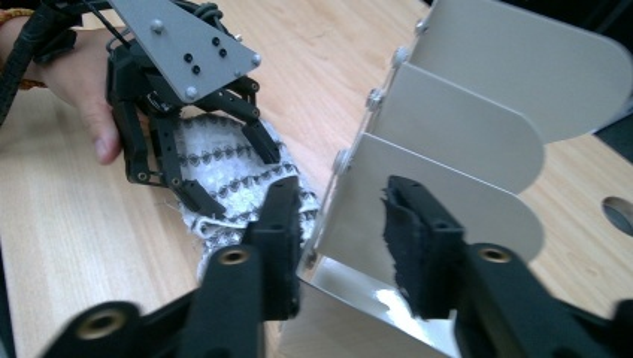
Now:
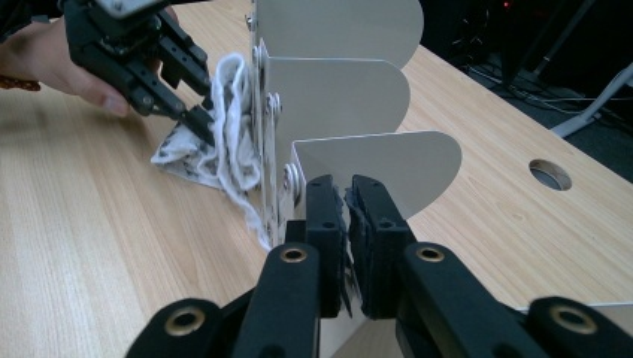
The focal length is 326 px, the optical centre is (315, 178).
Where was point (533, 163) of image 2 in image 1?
[606, 200]
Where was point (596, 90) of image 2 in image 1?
out of view
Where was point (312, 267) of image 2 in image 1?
on the gripper
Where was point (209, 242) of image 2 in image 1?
hidden
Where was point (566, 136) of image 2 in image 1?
[603, 128]
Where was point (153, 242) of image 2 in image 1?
hidden
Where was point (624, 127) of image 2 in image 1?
out of view
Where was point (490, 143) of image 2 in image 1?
[558, 176]
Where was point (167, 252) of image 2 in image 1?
hidden
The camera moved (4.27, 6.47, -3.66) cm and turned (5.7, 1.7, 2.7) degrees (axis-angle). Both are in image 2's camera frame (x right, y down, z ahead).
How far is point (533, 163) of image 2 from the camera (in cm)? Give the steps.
In image 1: (606, 200)
Lens distortion: small
Without the rotation = (606, 200) rotated by (-5.7, -1.7, -2.7) degrees = (593, 219)
Disparity in x = 593 - 533 = 60 px
Pixels from centre = 593 - 315 = 278 px
Depth = (focal length · move right - pixels from centre · move ahead) / disparity = (326 · 4.27 - 278 · (-3.66)) / 60 = (1392.02 - (-1017.48)) / 60 = 2409.5 / 60 = 40.2 cm
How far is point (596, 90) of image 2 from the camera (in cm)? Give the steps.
In image 1: out of view, so can't triangulate
Estimated depth ≈ 167.4 cm
